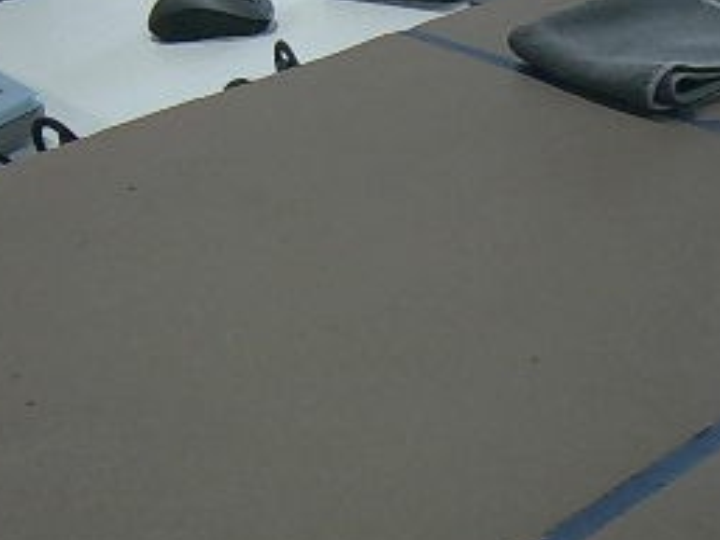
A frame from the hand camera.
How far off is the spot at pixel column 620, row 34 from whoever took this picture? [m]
Around 0.67 m.

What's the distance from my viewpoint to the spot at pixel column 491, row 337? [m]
Approximately 0.45 m.

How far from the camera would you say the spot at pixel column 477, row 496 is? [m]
About 0.37 m.

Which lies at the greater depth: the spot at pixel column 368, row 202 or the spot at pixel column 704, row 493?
the spot at pixel column 368, row 202

